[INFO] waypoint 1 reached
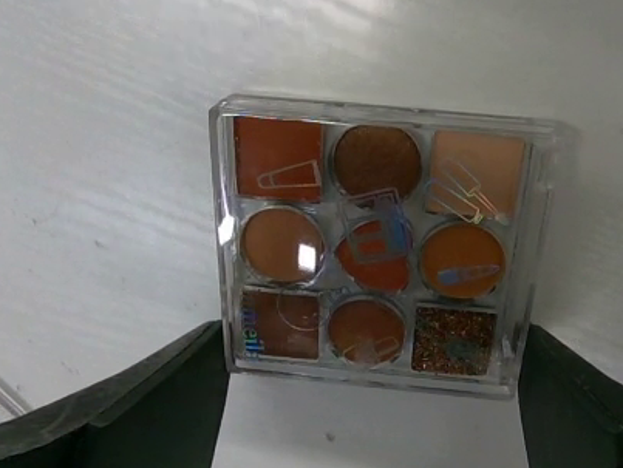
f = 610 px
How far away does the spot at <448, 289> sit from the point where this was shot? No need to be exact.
5 inches
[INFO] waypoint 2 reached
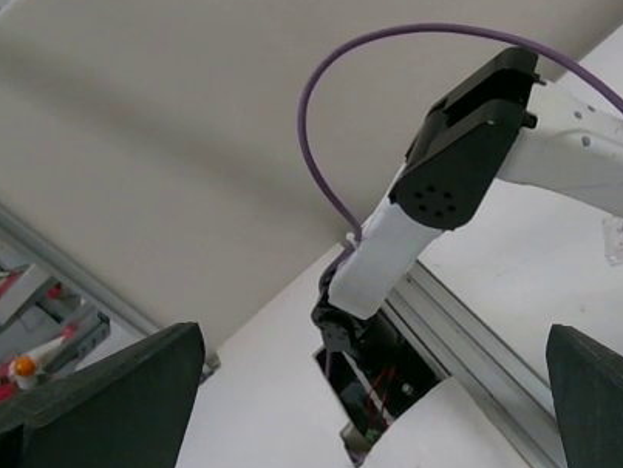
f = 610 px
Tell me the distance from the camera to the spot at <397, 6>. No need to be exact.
36 inches
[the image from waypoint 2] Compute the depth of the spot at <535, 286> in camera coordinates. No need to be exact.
27 inches
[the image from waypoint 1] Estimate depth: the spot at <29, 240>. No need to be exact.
6 inches
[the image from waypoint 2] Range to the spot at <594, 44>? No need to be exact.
40 inches
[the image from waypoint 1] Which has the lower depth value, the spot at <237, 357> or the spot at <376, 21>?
The spot at <376, 21>
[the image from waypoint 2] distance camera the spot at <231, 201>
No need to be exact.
37 inches
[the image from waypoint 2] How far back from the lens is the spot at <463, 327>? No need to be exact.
28 inches
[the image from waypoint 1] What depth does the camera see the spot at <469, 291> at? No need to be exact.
5 inches
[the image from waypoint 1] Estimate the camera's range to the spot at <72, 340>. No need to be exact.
7 inches
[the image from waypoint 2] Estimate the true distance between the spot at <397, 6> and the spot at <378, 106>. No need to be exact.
6 inches
